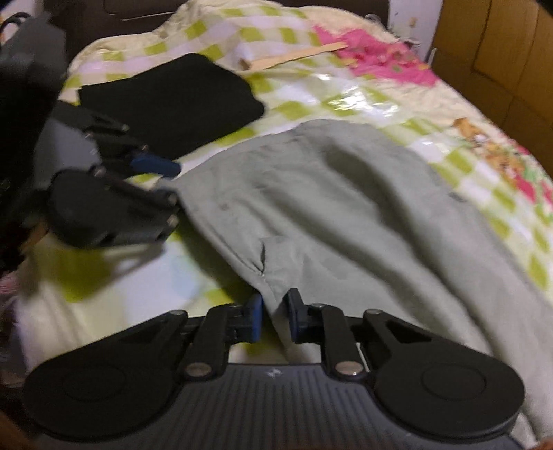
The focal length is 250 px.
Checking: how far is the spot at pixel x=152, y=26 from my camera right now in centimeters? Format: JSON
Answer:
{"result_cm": 49.9}
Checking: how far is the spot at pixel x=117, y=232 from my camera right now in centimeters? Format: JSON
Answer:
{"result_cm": 12.5}
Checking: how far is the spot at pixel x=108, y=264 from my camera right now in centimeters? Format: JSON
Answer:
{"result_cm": 17.0}
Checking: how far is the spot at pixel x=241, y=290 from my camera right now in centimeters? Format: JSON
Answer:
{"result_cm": 15.5}
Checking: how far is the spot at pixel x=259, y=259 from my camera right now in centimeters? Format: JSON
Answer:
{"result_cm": 16.2}
